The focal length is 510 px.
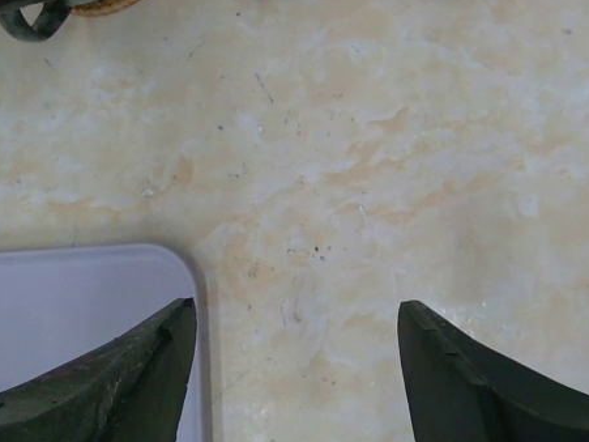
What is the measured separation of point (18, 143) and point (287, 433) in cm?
26.1

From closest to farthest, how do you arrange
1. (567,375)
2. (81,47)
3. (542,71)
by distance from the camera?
(567,375)
(542,71)
(81,47)

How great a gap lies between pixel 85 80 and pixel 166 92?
0.190 ft

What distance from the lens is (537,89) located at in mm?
328

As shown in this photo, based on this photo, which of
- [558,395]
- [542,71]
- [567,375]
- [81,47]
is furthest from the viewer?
[81,47]

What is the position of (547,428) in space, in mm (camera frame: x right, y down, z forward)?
(30, 25, 59)

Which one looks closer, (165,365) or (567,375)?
(165,365)

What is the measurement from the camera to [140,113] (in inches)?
13.67

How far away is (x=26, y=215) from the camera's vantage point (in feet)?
1.12

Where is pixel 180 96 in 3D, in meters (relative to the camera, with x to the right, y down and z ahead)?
(-0.076, -0.083, 0.347)

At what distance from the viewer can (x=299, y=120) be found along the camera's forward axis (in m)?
0.34

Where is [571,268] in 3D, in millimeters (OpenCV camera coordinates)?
(170, 29, 306)

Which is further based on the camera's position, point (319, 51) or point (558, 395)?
point (319, 51)

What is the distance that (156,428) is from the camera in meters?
0.11

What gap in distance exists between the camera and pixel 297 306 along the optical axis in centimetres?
31.6

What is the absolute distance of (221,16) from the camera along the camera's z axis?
355 millimetres

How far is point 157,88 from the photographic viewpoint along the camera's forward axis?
349mm

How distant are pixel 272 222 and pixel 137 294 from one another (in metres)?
0.10

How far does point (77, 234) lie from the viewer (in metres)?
0.34

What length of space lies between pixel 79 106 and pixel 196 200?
0.11 meters

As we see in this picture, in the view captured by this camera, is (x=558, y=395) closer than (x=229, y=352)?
Yes

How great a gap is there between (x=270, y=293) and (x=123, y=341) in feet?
0.70
